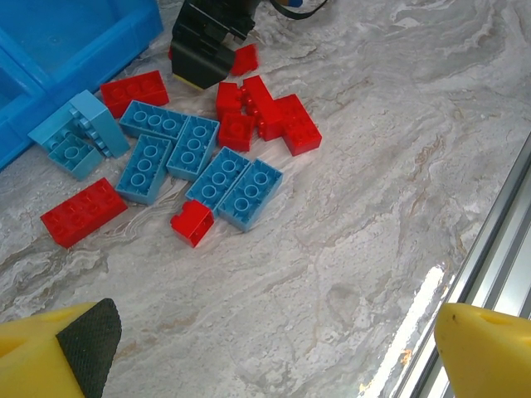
- sideways offset the blue tray located at (69, 45) vs gripper
(A) 248 millimeters to the left
(B) 248 millimeters to the right
- (A)
- How far should the hand move laterally to line up with the light blue brick located at (141, 182)?
(A) 126 millimeters to the right
(B) 126 millimeters to the left
- (B)
- How should I move, left or right, to get my gripper in line with the red lego located at (96, 205)?
(A) right
(B) left
- (B)
- if the hand moves 88 millimeters straight ahead, does it still fall short of the red lego located at (96, 205)
(A) Yes
(B) No
- (A)
- From this vantage point, how far off is the blue tray located at (69, 45)?
(A) 389 millimeters
(B) 920 millimeters
(C) 598 millimeters
- (A)
